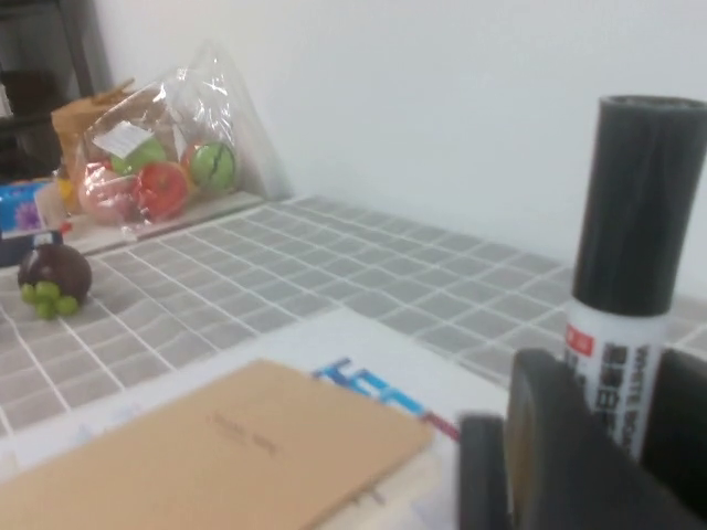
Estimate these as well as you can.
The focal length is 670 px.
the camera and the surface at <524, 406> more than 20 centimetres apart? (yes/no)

No.

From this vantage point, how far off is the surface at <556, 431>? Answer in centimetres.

Somewhere near 8.4 centimetres.

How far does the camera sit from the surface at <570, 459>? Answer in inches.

Around 3.0 inches.

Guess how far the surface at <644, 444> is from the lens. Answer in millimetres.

It's 110 millimetres away.

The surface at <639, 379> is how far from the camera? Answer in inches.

About 4.1 inches.

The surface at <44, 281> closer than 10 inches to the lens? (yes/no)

No.

